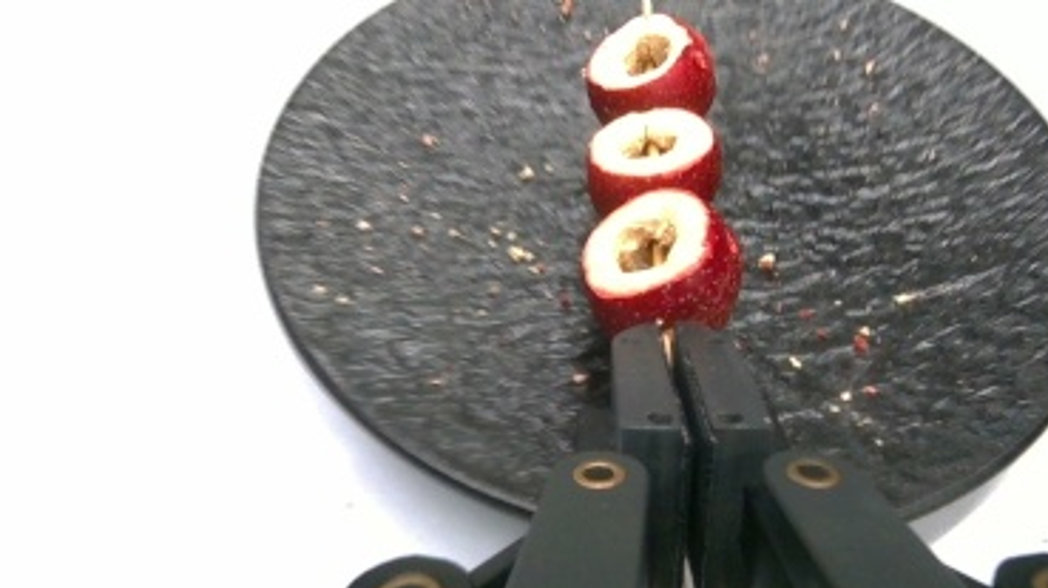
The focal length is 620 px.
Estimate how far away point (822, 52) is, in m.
0.198
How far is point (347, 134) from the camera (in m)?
0.161
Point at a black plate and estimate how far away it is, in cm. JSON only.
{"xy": [904, 191], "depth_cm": 16.9}
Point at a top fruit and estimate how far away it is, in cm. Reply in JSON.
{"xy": [648, 72], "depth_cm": 13.8}
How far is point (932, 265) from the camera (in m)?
0.154
